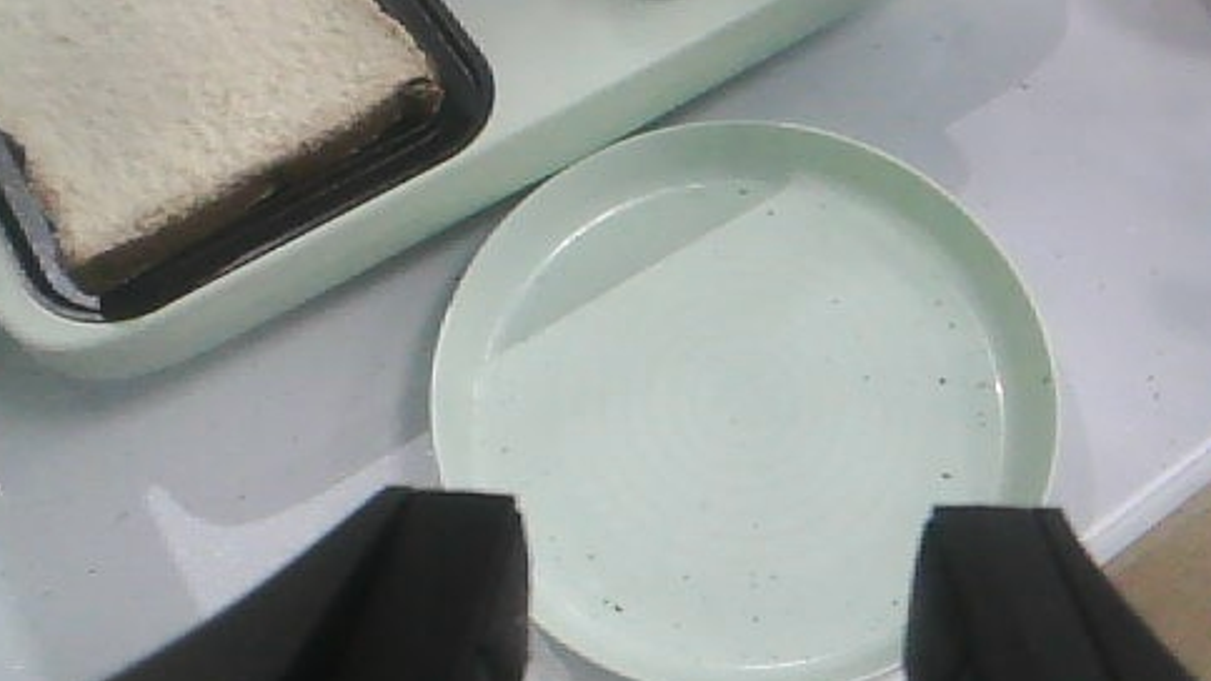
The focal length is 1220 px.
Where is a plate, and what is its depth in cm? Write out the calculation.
Pixel: (734, 349)
Edges: (540, 625), (928, 183)
Span in the image = √((928 - 540)² + (625 - 183)²) = 588 px
Physical span ≈ 18.2 cm
Distance from the camera = focal length · physical span / span in the image = 1220 · 18.2 / 588 = 37.8 cm
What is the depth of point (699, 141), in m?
0.404
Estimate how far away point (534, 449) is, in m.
0.365
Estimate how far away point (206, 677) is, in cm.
8.1
